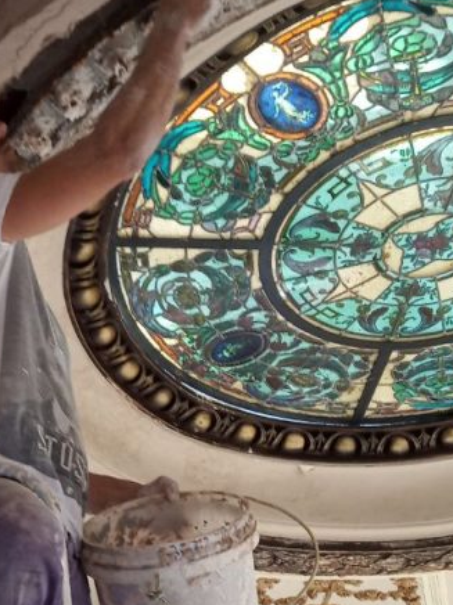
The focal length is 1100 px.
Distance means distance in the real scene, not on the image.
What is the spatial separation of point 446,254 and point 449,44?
2.92 ft

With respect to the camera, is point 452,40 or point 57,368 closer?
point 57,368

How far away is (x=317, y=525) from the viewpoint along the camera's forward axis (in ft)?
15.2

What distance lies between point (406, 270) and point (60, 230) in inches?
49.3

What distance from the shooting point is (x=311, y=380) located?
427cm

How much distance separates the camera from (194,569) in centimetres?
183

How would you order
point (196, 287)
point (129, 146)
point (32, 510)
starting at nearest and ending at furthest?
point (32, 510) → point (129, 146) → point (196, 287)

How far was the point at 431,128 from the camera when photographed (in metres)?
3.43

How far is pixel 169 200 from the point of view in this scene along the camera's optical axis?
3471 mm

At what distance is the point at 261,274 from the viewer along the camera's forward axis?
12.5 ft

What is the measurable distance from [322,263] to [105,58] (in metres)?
1.46

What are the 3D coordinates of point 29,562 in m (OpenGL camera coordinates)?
(-0.26, -0.34, -1.40)

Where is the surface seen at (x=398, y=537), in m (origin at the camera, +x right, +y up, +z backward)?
(0.73, -1.00, -4.66)

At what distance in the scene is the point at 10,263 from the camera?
6.09 ft

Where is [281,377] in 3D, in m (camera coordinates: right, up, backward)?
(0.21, -0.29, -4.24)

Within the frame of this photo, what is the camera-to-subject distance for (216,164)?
341cm

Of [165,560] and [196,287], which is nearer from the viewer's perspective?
[165,560]

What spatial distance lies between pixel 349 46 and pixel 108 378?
1.49 m

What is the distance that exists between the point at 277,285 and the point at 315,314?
217 mm

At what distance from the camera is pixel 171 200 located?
347 centimetres

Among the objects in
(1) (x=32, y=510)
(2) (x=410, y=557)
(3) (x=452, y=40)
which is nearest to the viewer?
(1) (x=32, y=510)

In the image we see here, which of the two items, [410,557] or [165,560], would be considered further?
[410,557]

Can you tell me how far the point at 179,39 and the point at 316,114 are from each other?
1.38 m
